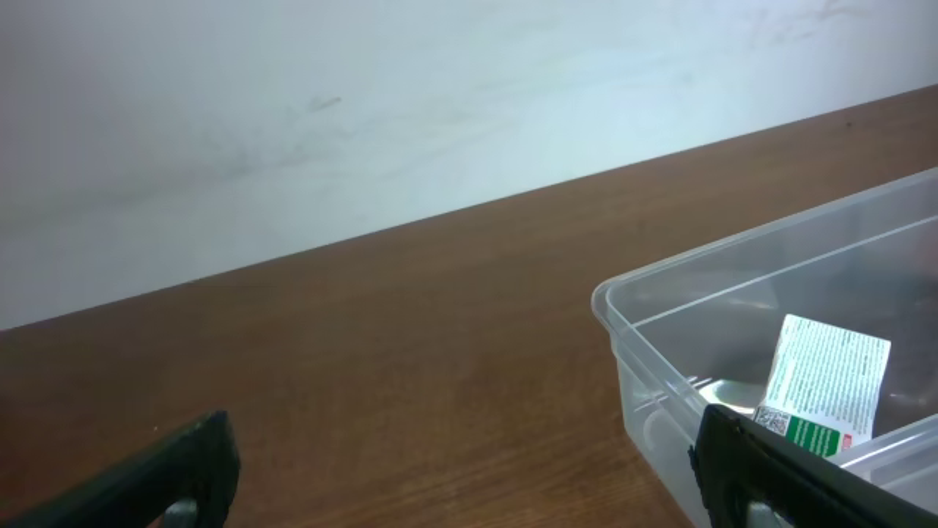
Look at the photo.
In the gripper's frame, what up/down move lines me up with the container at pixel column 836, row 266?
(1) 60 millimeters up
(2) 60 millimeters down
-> 2
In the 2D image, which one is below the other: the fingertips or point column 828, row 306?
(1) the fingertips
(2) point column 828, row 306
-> 1
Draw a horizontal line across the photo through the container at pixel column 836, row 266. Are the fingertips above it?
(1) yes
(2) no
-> 2
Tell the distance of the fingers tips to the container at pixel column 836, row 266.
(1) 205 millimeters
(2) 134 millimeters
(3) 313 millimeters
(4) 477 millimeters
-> 3
